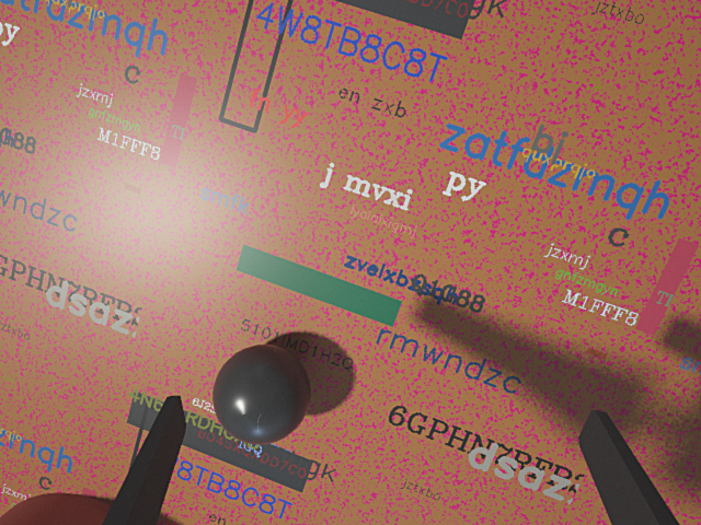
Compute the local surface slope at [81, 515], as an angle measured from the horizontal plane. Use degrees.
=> 90 deg
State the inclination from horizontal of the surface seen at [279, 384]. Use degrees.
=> 51 deg
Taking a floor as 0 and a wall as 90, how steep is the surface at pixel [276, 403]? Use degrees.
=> 37 deg
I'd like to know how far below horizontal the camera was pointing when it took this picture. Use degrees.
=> 77 deg
